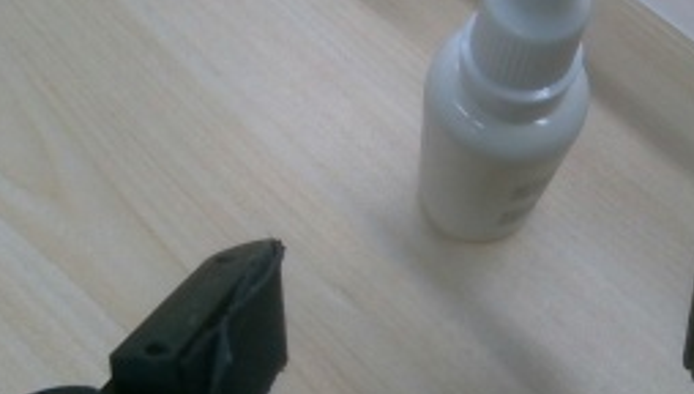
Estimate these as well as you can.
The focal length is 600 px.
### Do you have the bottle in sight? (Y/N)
Y.

